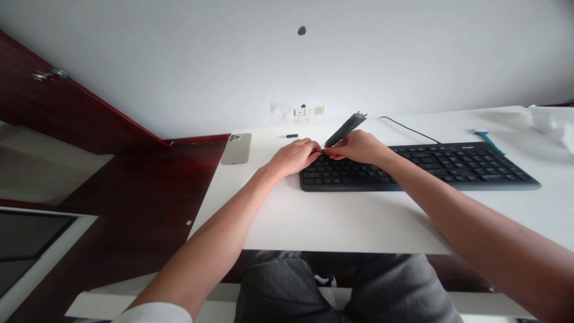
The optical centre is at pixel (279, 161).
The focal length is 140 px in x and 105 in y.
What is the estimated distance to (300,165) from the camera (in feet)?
0.967

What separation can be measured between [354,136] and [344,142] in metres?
0.053

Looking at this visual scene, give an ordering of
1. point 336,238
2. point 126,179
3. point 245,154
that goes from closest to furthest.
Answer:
point 336,238, point 245,154, point 126,179

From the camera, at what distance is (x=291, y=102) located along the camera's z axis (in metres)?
1.199

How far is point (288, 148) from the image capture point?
312 mm

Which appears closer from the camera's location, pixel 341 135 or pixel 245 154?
pixel 341 135

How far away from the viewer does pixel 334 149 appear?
295 millimetres

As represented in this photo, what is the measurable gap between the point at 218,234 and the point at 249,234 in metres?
0.062

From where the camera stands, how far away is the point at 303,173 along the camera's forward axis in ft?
1.055

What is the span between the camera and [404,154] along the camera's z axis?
319 millimetres

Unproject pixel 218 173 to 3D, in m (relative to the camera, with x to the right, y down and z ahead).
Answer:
(-0.167, 0.045, 0.380)

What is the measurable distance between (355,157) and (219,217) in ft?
0.922

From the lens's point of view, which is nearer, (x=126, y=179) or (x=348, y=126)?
(x=348, y=126)

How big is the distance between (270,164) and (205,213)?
20.5cm

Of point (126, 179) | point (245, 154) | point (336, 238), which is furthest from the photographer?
point (126, 179)

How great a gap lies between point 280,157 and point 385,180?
0.743 ft

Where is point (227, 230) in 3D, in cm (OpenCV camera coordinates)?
(-8.2, 14.5, 22.0)

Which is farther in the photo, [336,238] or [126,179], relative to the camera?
[126,179]

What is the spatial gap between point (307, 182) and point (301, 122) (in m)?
1.143

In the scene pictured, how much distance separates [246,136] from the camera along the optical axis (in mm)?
469

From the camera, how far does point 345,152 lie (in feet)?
0.897

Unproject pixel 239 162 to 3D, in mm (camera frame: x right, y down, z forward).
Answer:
(-114, 5, 396)

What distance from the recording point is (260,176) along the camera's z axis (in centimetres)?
27.3
